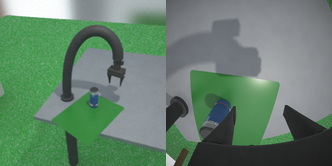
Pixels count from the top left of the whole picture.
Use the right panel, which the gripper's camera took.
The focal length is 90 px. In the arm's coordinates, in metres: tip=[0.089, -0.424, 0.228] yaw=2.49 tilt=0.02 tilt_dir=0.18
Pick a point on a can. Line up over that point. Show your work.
Can: pixel (215, 117)
Spot straight below the gripper: (253, 81)
Offset right in the picture ≈ -0.091 m
Offset up in the picture ≈ -0.059 m
Picture right, in the arm's axes = (cos(yaw), sin(yaw)) = (cos(2.49), sin(2.49)) = (-0.795, 0.606)
Picture up, in the arm's axes = (-sin(yaw), cos(yaw)) = (-0.606, -0.795)
Move = offset right * picture right + offset up * picture up = -0.091 * (-0.795, 0.606) + (-0.059) * (-0.606, -0.795) = (0.108, -0.008) m
Goal = tip + move = (0.089, -0.424) + (0.108, -0.008) = (0.197, -0.432) m
Length of the move = sqrt(0.108^2 + (-0.008)^2) = 0.108 m
Lined up before moving (within 0.02 m)? 0.108 >= 0.02, so no
